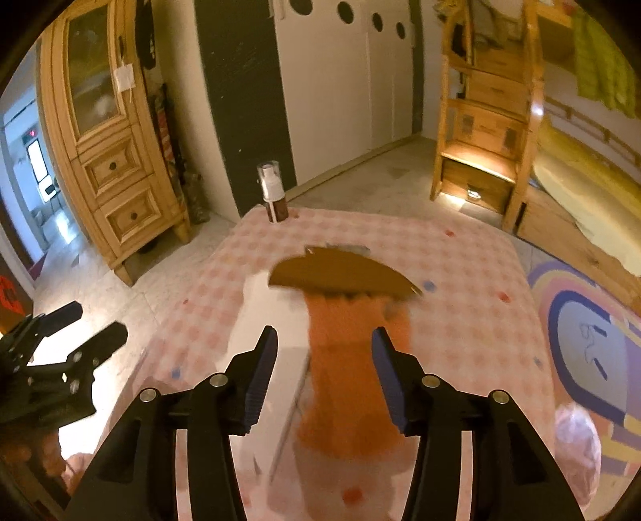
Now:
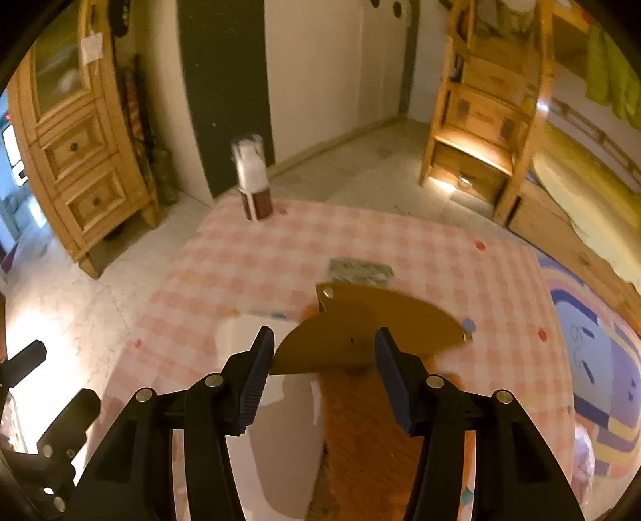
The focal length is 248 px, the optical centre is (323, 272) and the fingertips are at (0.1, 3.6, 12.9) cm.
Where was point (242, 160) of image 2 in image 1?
[265, 178]
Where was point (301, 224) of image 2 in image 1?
[308, 224]
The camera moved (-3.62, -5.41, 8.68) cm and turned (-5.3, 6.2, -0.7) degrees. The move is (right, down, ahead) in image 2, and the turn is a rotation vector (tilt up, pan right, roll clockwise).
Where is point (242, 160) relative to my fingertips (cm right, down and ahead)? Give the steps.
Same point in image 1: (265, 178)
Lens distortion: too large to triangulate
Depth ≈ 21.8 cm
Right of the camera ≈ -8.0 cm
Down from the camera ≈ -11.1 cm
From the fingertips = (right, down, depth) - fingertips = (-8.0, -11.1, 21.8) - (0.1, 3.6, 12.9) = (-8.1, -14.7, 8.9) cm
If I closed now, would that point be between the fingertips? no
